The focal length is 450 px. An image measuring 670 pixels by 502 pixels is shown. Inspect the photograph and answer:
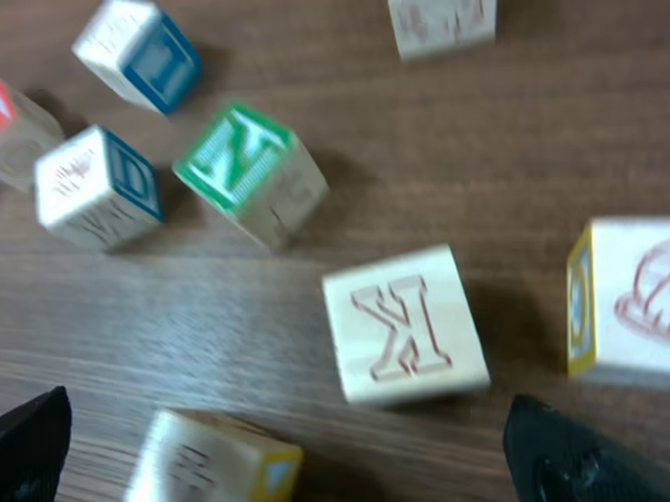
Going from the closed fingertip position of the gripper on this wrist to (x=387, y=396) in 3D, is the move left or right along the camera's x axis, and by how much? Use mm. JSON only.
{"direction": "right", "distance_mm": 21}

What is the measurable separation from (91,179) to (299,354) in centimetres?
9.0

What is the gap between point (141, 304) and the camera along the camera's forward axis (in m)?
0.157

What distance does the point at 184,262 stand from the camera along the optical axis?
0.518ft

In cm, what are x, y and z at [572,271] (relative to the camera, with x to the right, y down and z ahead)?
(5.6, 0.5, 11.3)

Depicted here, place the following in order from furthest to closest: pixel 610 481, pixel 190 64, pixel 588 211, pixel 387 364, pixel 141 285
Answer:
pixel 190 64, pixel 141 285, pixel 588 211, pixel 387 364, pixel 610 481

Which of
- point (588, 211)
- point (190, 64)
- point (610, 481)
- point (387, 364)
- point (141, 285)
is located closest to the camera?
point (610, 481)

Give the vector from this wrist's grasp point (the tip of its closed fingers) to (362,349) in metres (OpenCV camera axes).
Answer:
(0.016, -0.013, 0.006)

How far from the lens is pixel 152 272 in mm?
160

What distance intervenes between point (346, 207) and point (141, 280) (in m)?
0.080

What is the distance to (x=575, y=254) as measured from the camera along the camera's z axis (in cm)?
11.0

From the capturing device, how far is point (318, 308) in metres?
0.138

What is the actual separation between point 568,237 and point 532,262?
1.1 cm

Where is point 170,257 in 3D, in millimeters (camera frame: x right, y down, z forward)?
(-60, 2, 160)

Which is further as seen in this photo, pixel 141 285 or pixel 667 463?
pixel 141 285

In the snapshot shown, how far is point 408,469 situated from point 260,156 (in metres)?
0.091

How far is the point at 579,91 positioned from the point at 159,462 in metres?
0.153

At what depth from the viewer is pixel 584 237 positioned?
0.102 m

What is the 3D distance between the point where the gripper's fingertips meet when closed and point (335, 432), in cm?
3.5

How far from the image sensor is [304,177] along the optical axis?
0.137 m

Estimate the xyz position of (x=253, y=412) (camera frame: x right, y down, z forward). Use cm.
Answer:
(-2.4, 4.8, 13.3)

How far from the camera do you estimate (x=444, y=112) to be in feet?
0.488

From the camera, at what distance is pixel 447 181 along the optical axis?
141 mm

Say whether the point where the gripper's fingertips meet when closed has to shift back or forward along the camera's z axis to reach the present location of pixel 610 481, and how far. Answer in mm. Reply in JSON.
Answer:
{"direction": "back", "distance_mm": 24}

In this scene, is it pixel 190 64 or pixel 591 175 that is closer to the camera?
pixel 591 175

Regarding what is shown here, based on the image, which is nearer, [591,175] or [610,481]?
[610,481]

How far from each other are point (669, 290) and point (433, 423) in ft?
0.196
